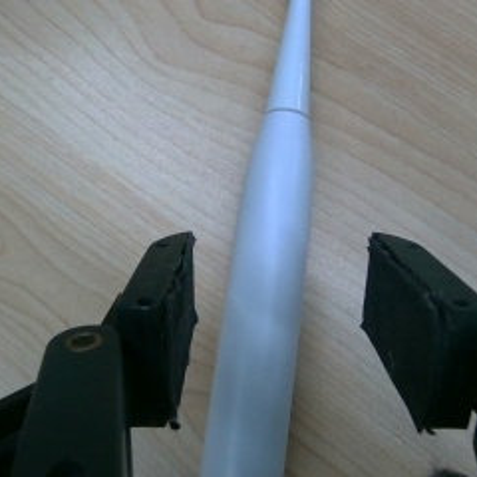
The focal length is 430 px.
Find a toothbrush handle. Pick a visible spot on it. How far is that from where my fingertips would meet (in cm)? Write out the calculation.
Where the fingertips would meet: pixel (277, 263), depth ≈ 11.2 cm
Toothbrush handle: pixel (267, 299), depth ≈ 13.4 cm
Ahead = object depth - fingertip depth = 13.4 - 11.2 = 2.2 cm
Right of the fingertips ≈ -0.2 cm
Down from the fingertips ≈ 1.2 cm
Total distance = sqrt(ahead^2 + right^2 + down^2) = sqrt(2.2^2 + (-0.2)^2 + 1.2^2) = 2.5 cm
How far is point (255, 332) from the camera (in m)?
0.132
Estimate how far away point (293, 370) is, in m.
0.135
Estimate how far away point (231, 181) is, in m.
0.160
